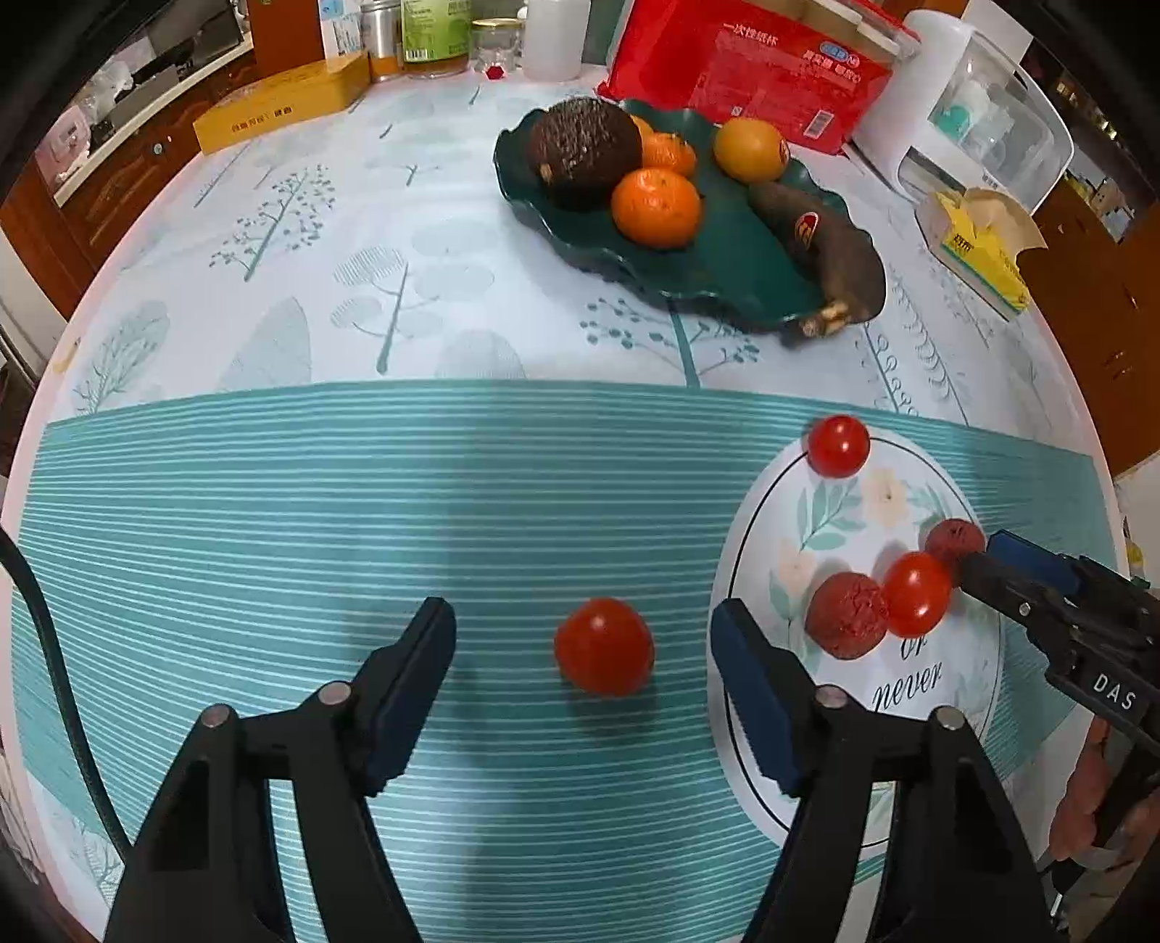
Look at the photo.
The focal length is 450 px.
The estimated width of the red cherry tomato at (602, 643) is 0.028 metres.
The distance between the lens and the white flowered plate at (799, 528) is 0.162 metres.
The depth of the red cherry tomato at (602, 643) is 0.117 metres.
